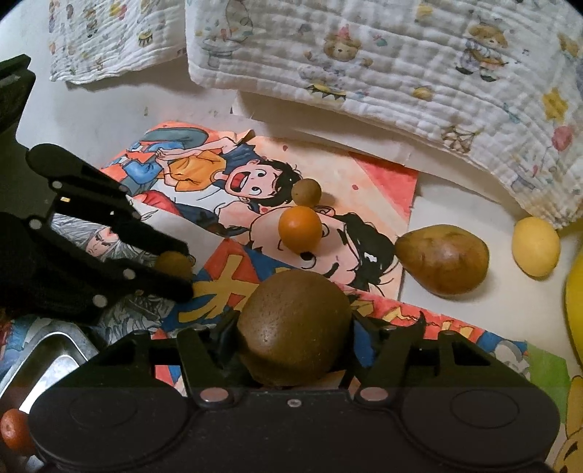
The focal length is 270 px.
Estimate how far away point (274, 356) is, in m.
0.112
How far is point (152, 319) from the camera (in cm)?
16.1
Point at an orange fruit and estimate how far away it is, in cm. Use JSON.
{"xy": [300, 225], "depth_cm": 19.4}
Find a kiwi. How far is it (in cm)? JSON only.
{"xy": [294, 322], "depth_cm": 11.5}
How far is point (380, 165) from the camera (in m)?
0.271
